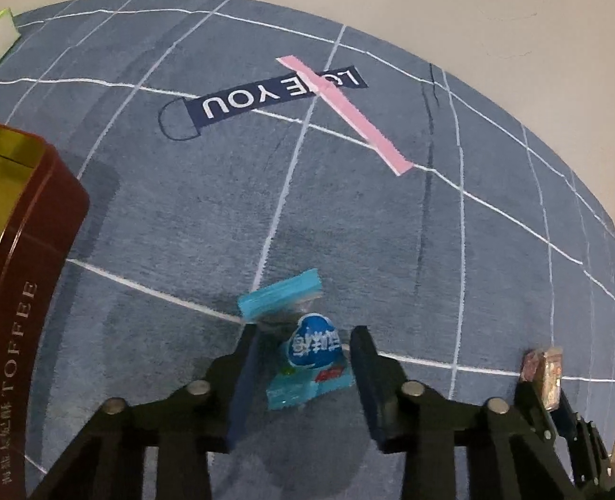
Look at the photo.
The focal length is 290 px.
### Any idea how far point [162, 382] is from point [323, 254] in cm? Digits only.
10.3

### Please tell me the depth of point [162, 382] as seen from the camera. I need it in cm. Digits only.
11.2

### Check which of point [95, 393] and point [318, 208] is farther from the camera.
point [318, 208]

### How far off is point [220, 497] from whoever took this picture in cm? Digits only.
9.8

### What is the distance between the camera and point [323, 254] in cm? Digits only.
15.1

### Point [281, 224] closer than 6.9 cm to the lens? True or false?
false

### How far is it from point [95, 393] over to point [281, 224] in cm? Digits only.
13.1

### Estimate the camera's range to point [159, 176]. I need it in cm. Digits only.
14.2

